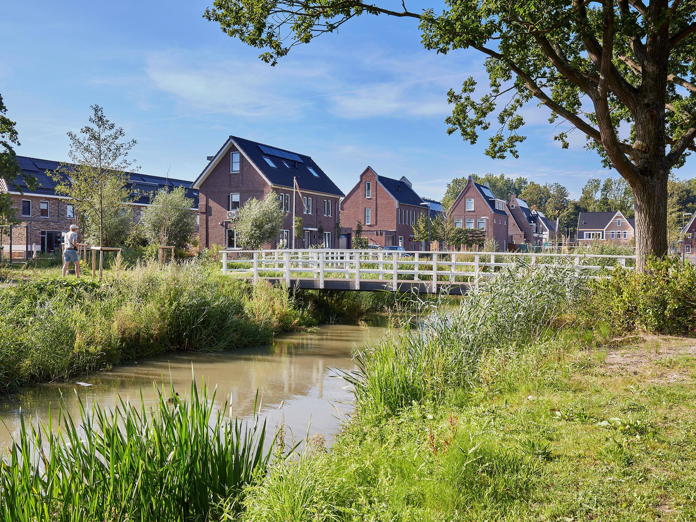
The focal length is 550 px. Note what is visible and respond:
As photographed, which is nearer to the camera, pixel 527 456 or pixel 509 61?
pixel 527 456

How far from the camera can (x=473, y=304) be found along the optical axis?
8727 mm

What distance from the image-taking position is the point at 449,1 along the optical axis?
451 inches

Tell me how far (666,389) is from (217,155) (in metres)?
38.1

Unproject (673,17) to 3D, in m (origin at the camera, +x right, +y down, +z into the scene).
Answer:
(6.85, -5.13, 11.66)

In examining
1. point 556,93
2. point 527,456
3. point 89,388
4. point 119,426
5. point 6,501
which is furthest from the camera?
point 556,93

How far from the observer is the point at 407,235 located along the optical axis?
196ft

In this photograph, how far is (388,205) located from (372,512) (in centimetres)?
5342

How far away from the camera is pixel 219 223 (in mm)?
41469

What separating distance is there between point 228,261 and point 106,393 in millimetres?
13913

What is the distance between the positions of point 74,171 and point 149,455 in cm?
2483

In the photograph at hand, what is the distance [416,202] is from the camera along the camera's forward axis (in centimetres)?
6188

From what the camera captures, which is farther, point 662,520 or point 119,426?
point 119,426

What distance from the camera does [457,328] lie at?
825 centimetres

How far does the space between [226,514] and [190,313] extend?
36.0 ft

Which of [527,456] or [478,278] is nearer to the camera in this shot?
[527,456]

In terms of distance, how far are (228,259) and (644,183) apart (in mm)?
25066

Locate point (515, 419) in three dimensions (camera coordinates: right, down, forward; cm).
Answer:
(164, 156, 542)

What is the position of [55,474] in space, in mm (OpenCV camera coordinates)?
(-1894, 1387, 3586)

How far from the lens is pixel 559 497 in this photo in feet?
12.7

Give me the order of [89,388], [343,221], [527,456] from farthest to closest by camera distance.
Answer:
[343,221]
[89,388]
[527,456]

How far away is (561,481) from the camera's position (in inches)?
162

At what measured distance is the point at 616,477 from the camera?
4043mm
